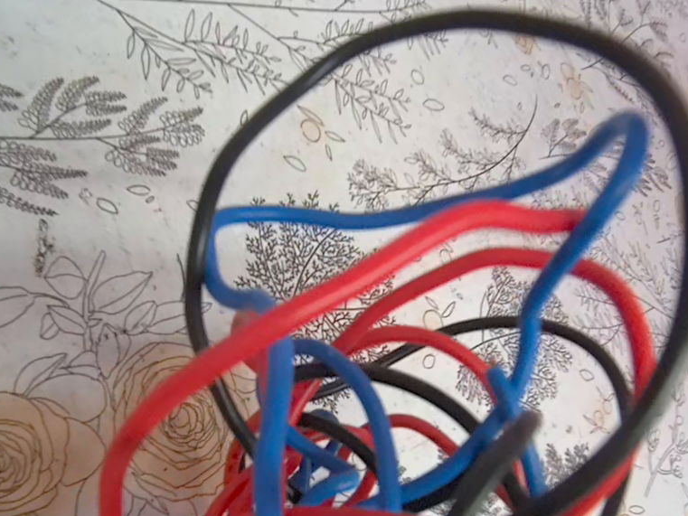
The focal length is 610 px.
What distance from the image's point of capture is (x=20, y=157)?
0.147 meters

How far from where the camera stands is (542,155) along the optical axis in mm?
287

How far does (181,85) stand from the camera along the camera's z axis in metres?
0.182

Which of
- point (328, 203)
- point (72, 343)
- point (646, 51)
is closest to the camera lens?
point (72, 343)

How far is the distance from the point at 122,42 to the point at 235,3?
0.044 m

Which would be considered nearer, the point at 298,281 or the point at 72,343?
the point at 72,343

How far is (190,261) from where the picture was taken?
0.510ft

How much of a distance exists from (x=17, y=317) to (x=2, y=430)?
2.4cm

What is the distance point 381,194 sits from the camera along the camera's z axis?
0.218 meters

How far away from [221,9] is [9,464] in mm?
140

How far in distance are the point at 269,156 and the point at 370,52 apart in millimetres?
67

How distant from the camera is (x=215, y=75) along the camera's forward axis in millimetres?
191

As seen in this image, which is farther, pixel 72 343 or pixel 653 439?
pixel 653 439

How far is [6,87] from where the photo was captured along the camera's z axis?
0.494 ft

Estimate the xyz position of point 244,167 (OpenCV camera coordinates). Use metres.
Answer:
(-0.030, -0.023, 0.186)

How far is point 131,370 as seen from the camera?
5.68 inches

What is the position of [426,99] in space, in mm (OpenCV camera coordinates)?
(30, -53, 249)

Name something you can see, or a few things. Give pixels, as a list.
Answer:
- cables (394,477)
